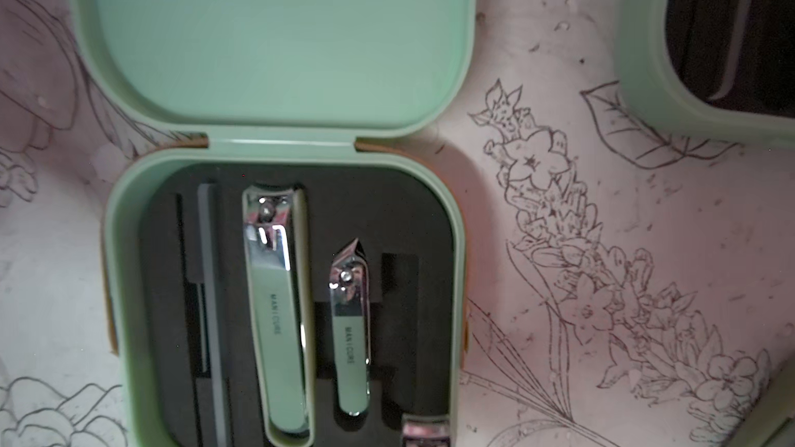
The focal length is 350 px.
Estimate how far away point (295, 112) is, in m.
0.104
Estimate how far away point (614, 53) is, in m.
0.114
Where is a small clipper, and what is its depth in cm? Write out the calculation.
Position in the image: (347, 274)
Edge pixels: (347, 245), (352, 416)
Span in the image = √((352 - 347)² + (416 - 245)²) = 171 px
Physical span ≈ 5.6 cm
Depth = focal length · physical span / span in the image = 350 · 5.6 / 171 = 11.5 cm
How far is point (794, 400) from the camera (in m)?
0.124
